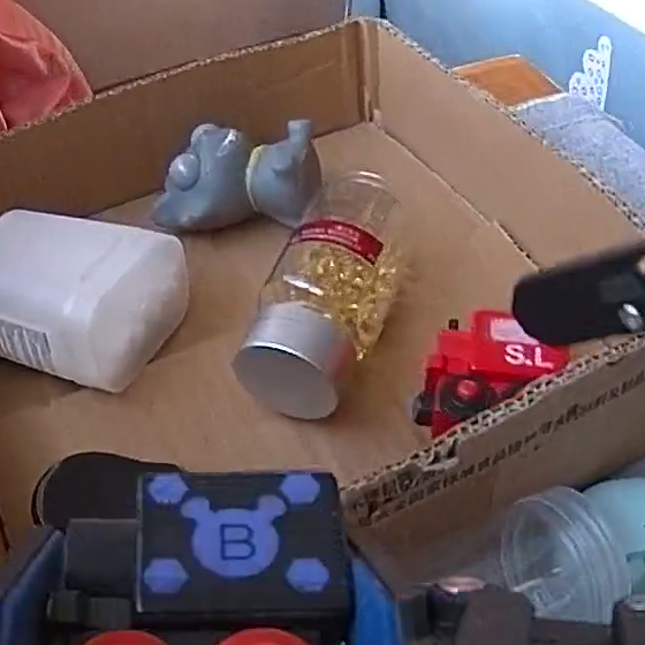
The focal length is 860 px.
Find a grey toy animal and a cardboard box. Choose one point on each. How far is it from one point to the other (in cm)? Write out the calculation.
Grey toy animal: pixel (225, 180), depth ≈ 37.4 cm
Cardboard box: pixel (494, 205), depth ≈ 36.3 cm
Gap in the image plane ≈ 12.0 cm
Depth gap = 37.4 - 36.3 = 1.1 cm
Straight-line distance = √(gap in the image plane² + depth gap²) = √(12.0² + 1.1²) = 12.1 cm
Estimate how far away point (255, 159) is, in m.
0.375
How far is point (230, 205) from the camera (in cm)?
38.0
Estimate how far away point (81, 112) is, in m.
0.388
